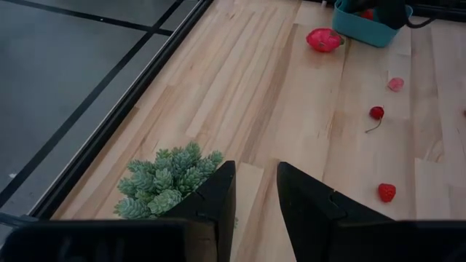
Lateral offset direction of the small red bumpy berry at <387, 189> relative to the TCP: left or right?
Right

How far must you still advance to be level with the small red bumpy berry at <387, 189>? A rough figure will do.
21 centimeters

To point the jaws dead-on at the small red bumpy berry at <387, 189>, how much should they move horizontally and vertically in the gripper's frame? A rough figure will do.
Right by 22 centimeters / down by 14 centimeters

